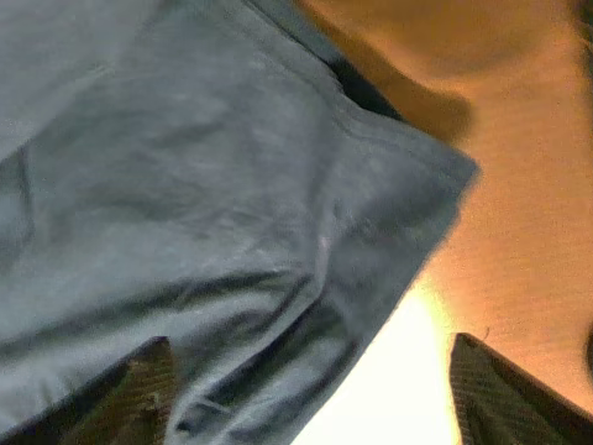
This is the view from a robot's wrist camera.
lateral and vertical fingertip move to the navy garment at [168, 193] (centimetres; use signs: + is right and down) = [-7.1, +0.0]
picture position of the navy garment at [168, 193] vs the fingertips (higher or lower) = higher
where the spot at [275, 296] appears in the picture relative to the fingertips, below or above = above
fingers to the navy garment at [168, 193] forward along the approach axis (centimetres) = 11.6
